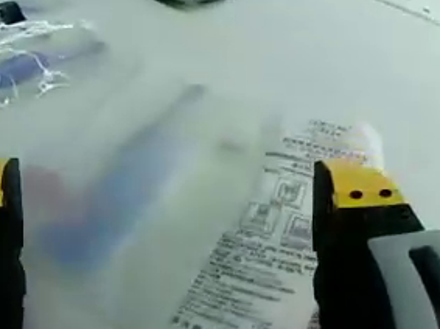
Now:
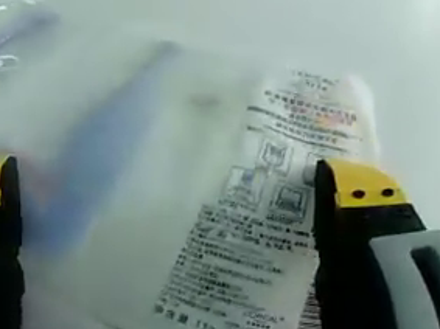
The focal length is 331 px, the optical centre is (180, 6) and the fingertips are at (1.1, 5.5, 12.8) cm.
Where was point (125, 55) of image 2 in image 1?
[167, 90]
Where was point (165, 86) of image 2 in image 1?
[200, 123]
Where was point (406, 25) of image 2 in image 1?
out of view
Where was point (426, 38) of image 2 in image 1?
out of view
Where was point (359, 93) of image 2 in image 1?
[368, 137]
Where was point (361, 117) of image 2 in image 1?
[370, 158]
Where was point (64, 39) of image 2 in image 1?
[115, 66]
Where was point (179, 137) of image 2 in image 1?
[205, 172]
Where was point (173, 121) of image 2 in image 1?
[202, 158]
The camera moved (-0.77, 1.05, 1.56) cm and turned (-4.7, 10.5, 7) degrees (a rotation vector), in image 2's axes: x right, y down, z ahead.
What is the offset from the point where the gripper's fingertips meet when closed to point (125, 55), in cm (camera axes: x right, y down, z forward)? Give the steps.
In image 1: (167, 90)
Lens distortion: too large to triangulate
Depth by eye ≈ 18.5 cm
Right of the camera = (x - centre x) · depth / focal length = (125 - 180) · 18.5 / 331 = -3.1 cm
Down from the camera = (y - centre y) · depth / focal length = (55 - 6) · 18.5 / 331 = 2.7 cm
From the fingertips = (right, down, depth) - fingertips = (-3.1, 2.7, 18.5) - (1.1, 5.5, 12.8) = (-4.2, -2.8, 5.7) cm
Would the fingertips close on that exact spot? no
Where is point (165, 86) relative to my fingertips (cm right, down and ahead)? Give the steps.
In image 1: (200, 123)
Lens distortion: too large to triangulate
Depth by eye ≈ 16.4 cm
Right of the camera = (x - centre x) · depth / focal length = (165 - 180) · 16.4 / 331 = -0.7 cm
Down from the camera = (y - centre y) · depth / focal length = (86 - 6) · 16.4 / 331 = 4.0 cm
From the fingertips = (right, down, depth) - fingertips = (-0.7, 4.0, 16.4) - (1.1, 5.5, 12.8) = (-1.8, -1.5, 3.6) cm
Would the fingertips close on that exact spot? no
